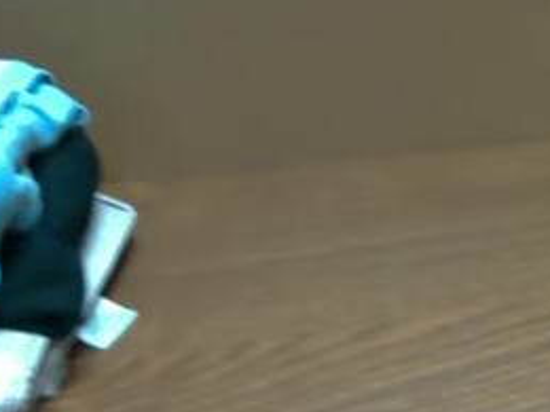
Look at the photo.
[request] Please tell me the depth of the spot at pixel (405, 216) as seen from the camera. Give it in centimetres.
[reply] Approximately 52.4 cm.
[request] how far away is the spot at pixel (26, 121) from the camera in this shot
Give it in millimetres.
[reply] Approximately 411 mm.
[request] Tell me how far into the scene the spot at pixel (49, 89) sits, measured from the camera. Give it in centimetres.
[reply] Approximately 44.6 cm.
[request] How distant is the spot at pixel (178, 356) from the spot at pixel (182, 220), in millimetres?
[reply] Approximately 167 mm.
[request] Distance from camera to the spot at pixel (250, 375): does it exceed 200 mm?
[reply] Yes.
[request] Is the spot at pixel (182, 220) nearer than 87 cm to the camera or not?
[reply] Yes.
